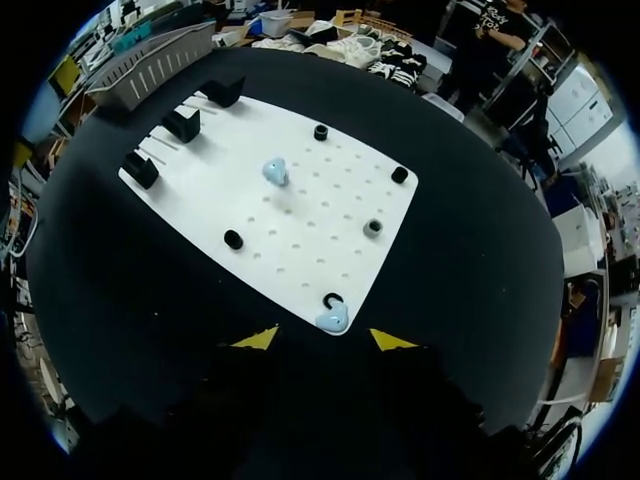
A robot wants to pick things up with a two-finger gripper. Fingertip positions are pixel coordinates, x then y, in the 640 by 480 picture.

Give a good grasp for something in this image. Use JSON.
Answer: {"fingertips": [[252, 191], [301, 181]]}

